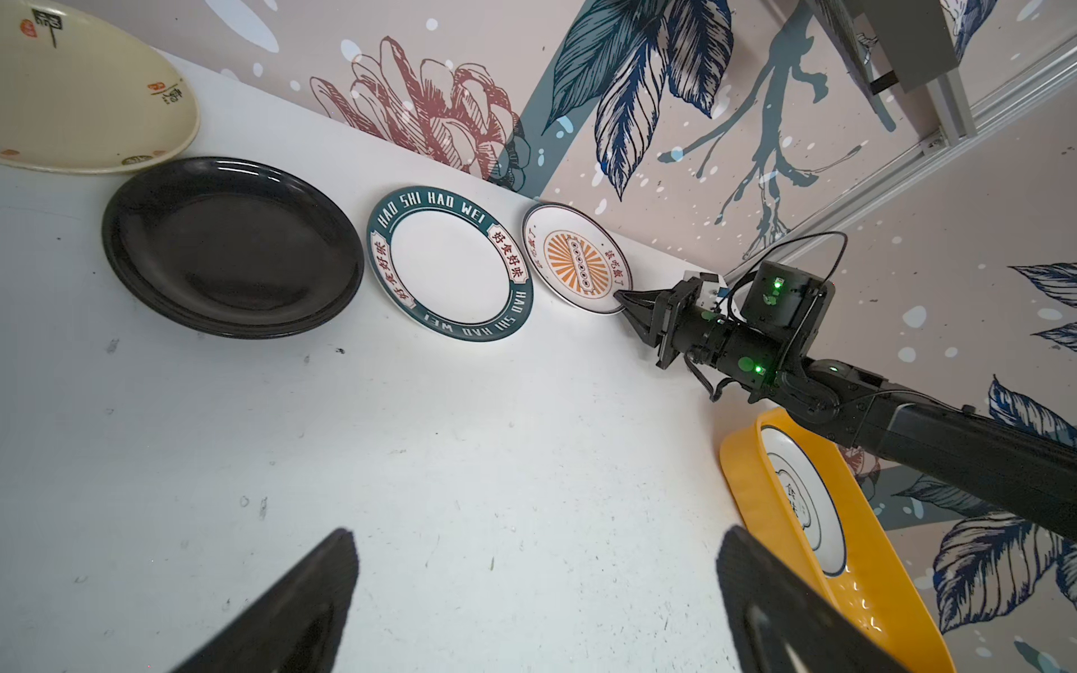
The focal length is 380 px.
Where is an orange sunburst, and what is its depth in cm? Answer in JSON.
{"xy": [574, 257], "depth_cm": 53.9}
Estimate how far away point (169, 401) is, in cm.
22.4
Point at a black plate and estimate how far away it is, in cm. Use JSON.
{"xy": [233, 244], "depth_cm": 27.2}
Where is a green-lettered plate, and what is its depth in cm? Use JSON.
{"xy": [452, 262], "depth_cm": 40.0}
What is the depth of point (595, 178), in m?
0.579
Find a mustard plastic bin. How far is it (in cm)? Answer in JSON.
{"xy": [874, 582], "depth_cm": 54.4}
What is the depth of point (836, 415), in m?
0.341
